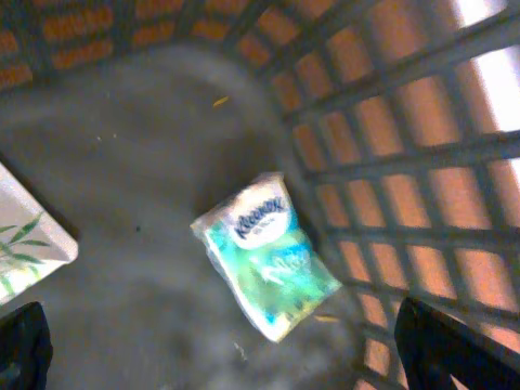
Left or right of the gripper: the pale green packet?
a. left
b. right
b. right
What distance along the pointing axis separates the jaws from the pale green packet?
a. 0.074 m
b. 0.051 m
a. 0.074 m
